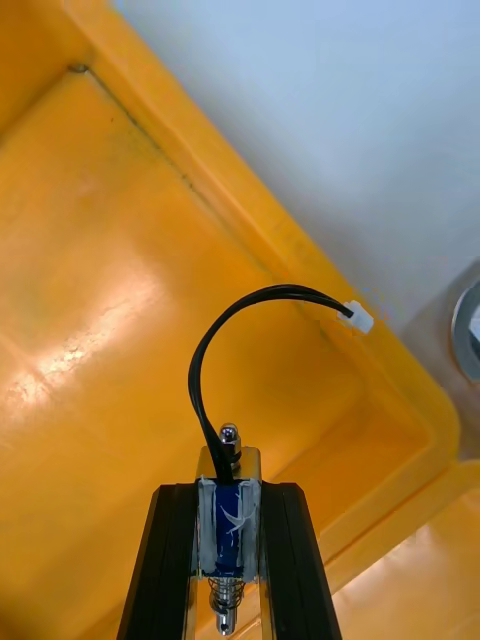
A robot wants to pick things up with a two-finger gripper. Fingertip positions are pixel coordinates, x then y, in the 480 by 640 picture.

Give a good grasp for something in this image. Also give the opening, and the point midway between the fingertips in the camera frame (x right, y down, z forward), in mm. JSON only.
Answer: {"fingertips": [[338, 336], [364, 288]], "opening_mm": 24, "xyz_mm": [53, 1, 173]}

